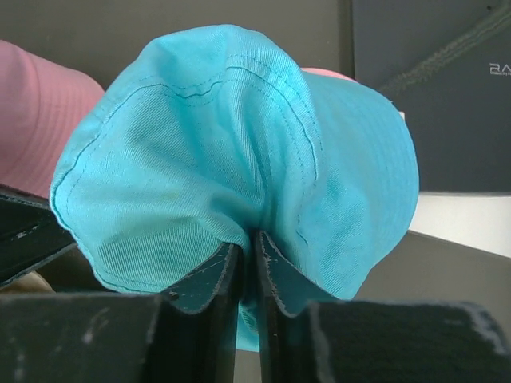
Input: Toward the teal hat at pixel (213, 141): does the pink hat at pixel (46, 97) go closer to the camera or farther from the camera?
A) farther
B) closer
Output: B
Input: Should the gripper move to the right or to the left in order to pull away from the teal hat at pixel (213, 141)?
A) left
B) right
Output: B
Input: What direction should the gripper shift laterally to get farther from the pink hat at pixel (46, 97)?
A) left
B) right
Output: B
